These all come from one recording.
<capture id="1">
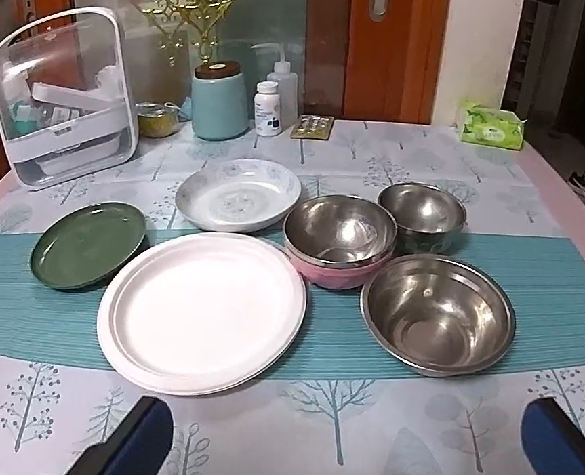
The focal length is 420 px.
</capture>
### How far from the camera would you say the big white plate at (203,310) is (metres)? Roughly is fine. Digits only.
0.44

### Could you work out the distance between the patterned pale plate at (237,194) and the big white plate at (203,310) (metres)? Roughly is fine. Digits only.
0.22

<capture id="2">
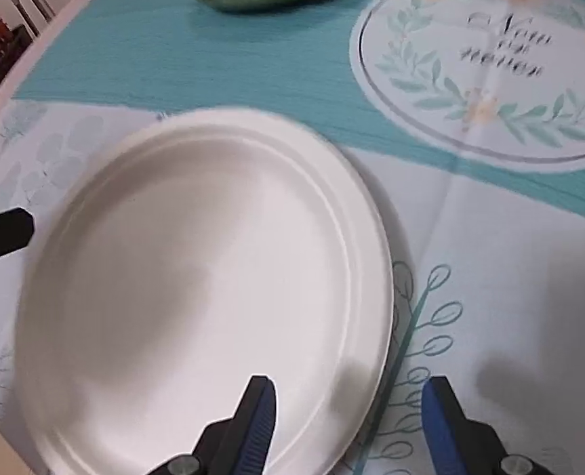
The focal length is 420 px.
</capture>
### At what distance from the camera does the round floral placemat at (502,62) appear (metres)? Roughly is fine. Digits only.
0.22

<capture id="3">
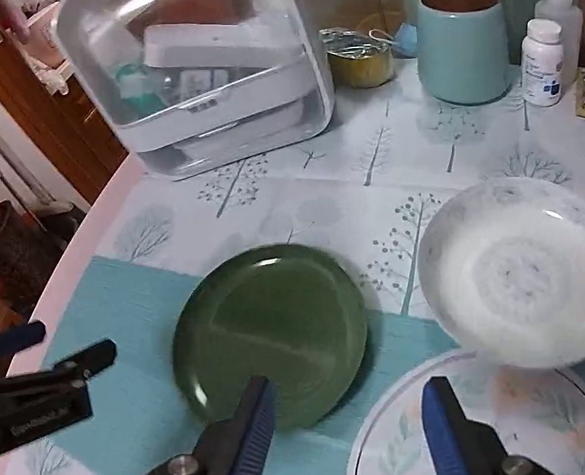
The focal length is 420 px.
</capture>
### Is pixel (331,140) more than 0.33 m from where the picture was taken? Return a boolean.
True

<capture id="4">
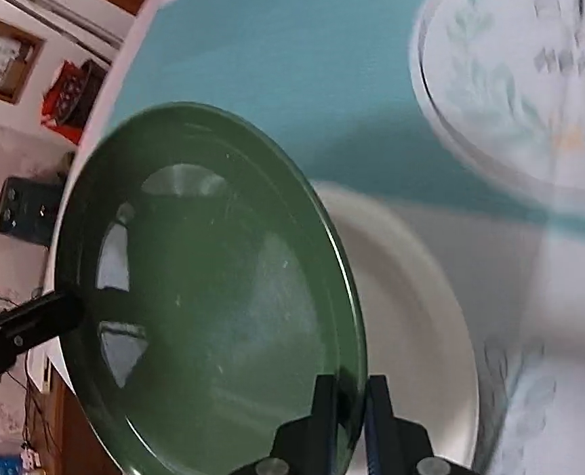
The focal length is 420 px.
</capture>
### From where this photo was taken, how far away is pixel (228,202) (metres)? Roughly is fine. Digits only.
0.15

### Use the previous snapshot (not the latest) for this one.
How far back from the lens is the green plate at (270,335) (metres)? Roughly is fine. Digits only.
0.35

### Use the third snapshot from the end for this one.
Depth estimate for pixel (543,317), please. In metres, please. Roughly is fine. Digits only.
0.15

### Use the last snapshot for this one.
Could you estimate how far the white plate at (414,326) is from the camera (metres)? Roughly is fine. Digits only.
0.17

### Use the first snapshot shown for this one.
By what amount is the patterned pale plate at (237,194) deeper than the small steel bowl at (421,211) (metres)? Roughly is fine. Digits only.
0.09

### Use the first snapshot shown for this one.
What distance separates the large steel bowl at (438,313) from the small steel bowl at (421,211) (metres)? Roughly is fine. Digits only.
0.15

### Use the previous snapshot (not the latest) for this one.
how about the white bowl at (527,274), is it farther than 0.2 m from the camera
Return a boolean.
True

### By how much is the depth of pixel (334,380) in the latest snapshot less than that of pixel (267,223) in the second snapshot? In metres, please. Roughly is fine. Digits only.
0.10

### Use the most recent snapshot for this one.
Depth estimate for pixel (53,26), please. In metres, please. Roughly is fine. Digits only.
1.16

